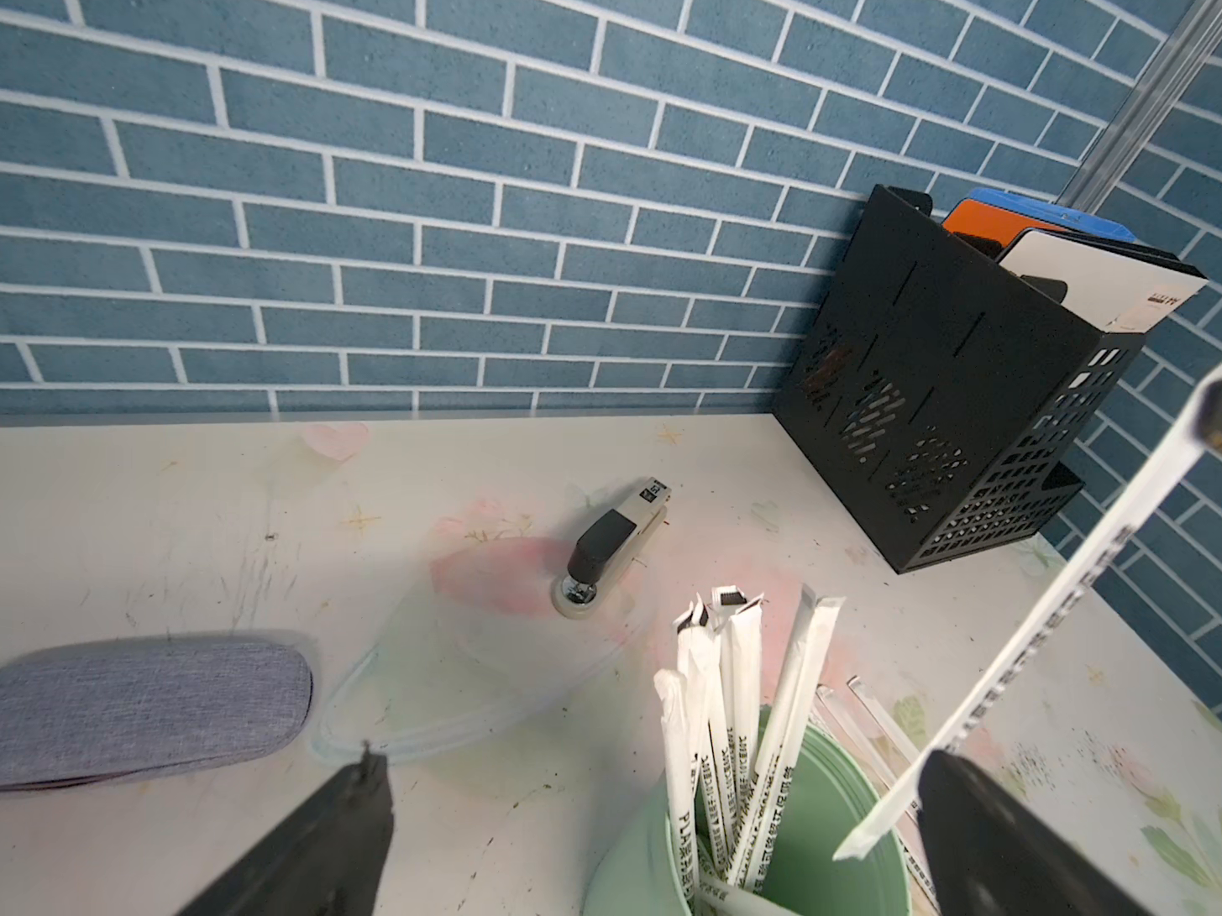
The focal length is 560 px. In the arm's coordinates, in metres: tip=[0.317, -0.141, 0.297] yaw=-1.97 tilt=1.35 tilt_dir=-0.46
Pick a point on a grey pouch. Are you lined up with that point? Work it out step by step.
Grey pouch: pixel (107, 711)
Spot straight below the gripper: below the picture
Gap right in the picture ≈ -0.219 m
Gap up in the picture ≈ 0.103 m
Picture right, in the arm's axes = (cos(yaw), sin(yaw)) = (cos(-1.97), sin(-1.97)) = (-0.389, -0.921)
Picture up, in the arm's axes = (-sin(yaw), cos(yaw)) = (0.921, -0.389)
Move = gap right · picture right + gap up · picture up = -0.219 · (-0.389, -0.921) + 0.103 · (0.921, -0.389) = (0.180, 0.162) m
Goal = tip + move = (0.317, -0.141) + (0.180, 0.162) = (0.497, 0.021) m
Distance to move = √(0.180² + 0.162²) = 0.242 m
Lined up (within 0.02 m)? 0.242 ≥ 0.02, so no
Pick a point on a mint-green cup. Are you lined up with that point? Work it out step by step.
Mint-green cup: pixel (818, 813)
Spot straight below the gripper: below the picture
Gap right in the picture ≈ 0.118 m
Gap up in the picture ≈ 0.052 m
Picture right, in the arm's axes = (cos(yaw), sin(yaw)) = (cos(-1.97), sin(-1.97)) = (-0.389, -0.921)
Picture up, in the arm's axes = (-sin(yaw), cos(yaw)) = (0.921, -0.389)
Move = gap right · picture right + gap up · picture up = 0.118 · (-0.389, -0.921) + 0.052 · (0.921, -0.389) = (0.002, -0.129) m
Goal = tip + move = (0.317, -0.141) + (0.002, -0.129) = (0.319, -0.270) m
Distance to move = √(0.002² + (-0.129)²) = 0.129 m
Lined up (within 0.02 m)? 0.129 ≥ 0.02, so no
